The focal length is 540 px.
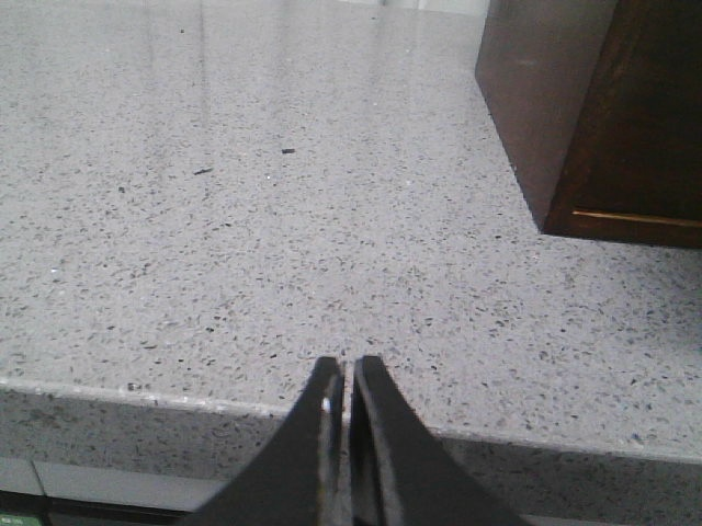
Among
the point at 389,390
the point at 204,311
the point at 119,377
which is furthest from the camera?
the point at 204,311

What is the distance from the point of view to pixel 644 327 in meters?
0.21

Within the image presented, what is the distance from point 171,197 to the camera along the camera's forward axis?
0.27 m

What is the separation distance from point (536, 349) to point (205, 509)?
16.3 centimetres

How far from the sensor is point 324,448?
0.07 meters

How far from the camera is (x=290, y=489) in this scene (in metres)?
0.07

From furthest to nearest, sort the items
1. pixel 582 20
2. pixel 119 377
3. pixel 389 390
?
pixel 582 20, pixel 119 377, pixel 389 390

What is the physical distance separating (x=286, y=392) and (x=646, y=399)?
121mm

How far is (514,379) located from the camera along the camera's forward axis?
0.19 m

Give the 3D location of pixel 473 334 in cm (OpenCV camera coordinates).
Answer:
(4.6, 3.5, 20.4)

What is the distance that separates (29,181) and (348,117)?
0.646 feet

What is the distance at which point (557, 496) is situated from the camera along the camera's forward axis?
0.18 m

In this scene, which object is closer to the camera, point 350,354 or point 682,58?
point 350,354

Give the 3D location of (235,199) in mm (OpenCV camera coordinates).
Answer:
(-59, -21, 274)

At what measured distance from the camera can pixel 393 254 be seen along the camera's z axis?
244 mm

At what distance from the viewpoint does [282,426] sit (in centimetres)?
8.0

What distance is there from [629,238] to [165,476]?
0.23 meters

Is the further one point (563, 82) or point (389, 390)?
point (563, 82)

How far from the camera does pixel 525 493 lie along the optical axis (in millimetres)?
177

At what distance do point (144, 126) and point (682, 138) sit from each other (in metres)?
0.29

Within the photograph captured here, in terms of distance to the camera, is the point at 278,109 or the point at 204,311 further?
the point at 278,109

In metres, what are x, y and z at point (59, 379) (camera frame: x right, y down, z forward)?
(-0.094, 0.045, 0.177)

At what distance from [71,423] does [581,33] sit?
0.826ft
